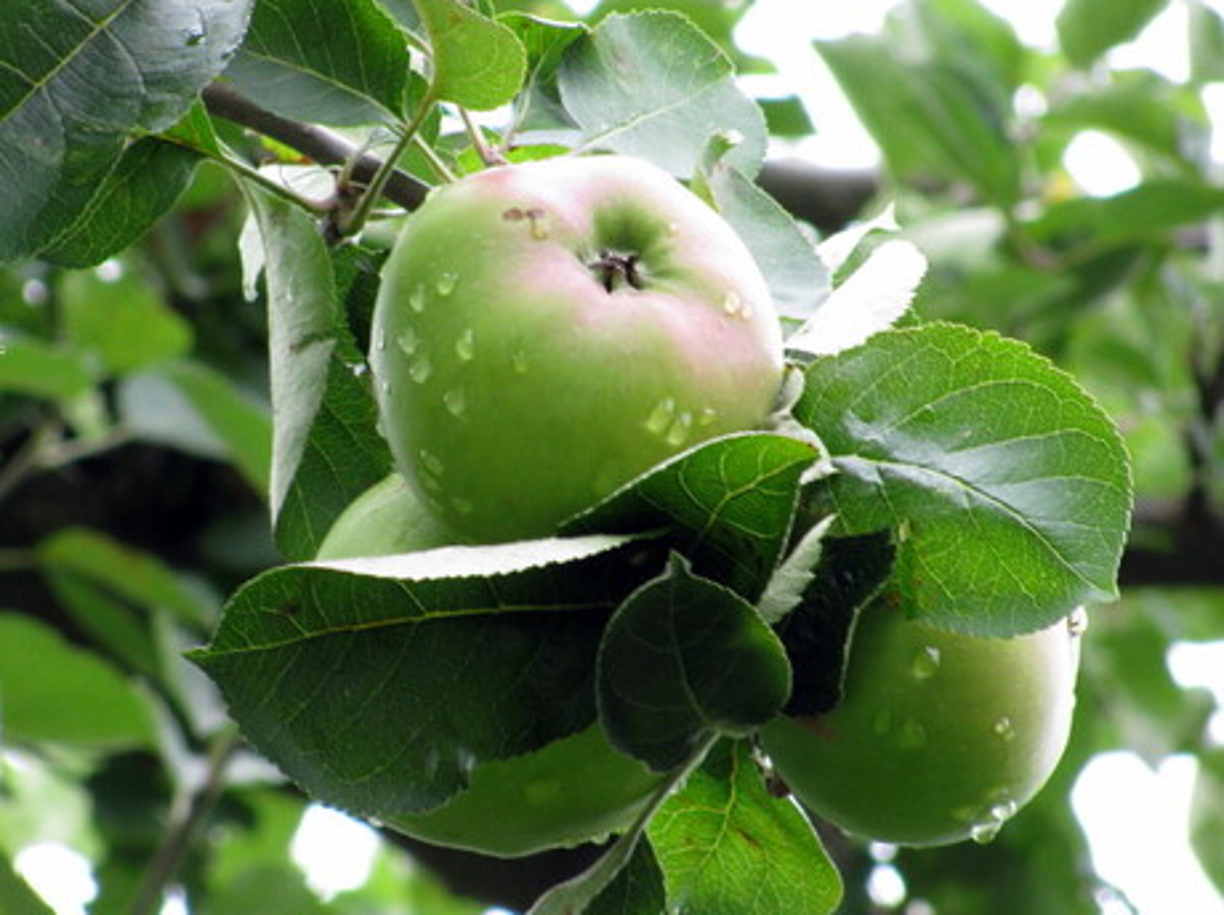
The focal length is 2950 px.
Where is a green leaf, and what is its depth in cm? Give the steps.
Position in the image: (416, 660)
Opposite edges: (230, 708), (650, 570)
Span in pixels = √((650 − 230)² + (708 − 570)²) = 442 px
Physical span ≈ 7.7 cm
Depth = focal length × physical span ÷ span in pixels = 2950 × 7.7 ÷ 442 = 51.4 cm
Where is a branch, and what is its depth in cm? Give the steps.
Position in the image: (312, 142)
Opposite edges: (206, 91), (424, 198)
Span in pixels = √((424 − 206)² + (198 − 91)²) = 243 px
Physical span ≈ 4.9 cm
Depth = focal length × physical span ÷ span in pixels = 2950 × 4.9 ÷ 243 = 59.5 cm
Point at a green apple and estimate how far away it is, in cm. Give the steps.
Position in the image: (562, 339)
Opposite edges: (387, 424), (749, 254)
Span in pixels = √((749 − 387)² + (424 − 254)²) = 400 px
Physical span ≈ 6.8 cm
Depth = focal length × physical span ÷ span in pixels = 2950 × 6.8 ÷ 400 = 50.1 cm
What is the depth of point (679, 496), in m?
0.495
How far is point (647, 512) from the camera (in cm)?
49.9
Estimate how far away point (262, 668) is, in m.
0.507
